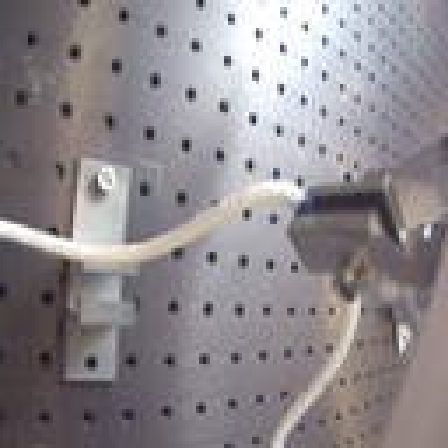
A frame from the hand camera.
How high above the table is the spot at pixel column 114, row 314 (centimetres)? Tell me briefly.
Its height is 2.8cm.

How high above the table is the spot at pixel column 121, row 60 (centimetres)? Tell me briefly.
It's 0.0cm up.

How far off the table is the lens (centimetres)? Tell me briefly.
The camera is at 19.6cm.

